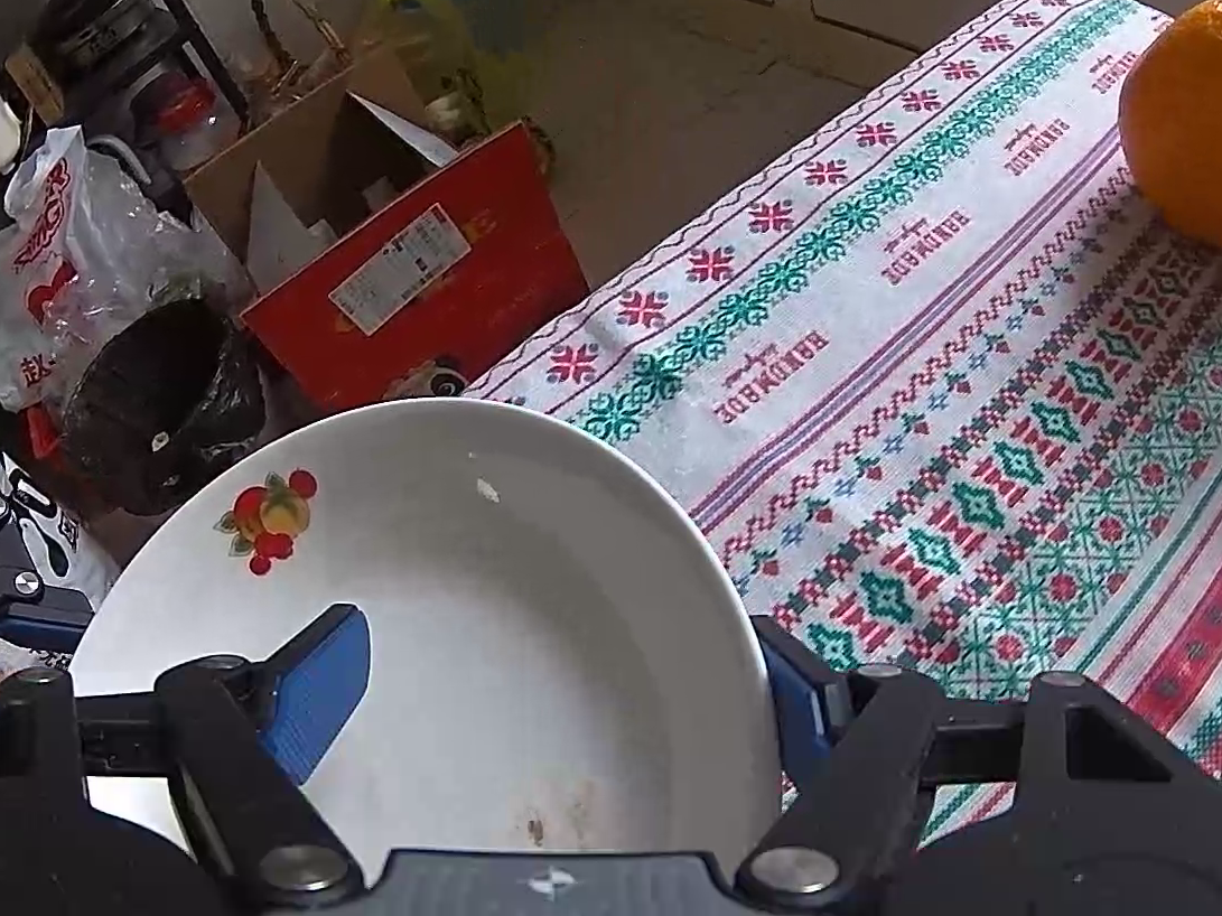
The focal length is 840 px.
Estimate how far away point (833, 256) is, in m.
0.243
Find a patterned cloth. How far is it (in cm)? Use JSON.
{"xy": [973, 426], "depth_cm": 20.2}
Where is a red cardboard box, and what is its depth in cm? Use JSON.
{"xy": [426, 289], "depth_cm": 77.2}
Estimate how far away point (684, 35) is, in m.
1.362
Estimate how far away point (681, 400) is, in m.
0.234
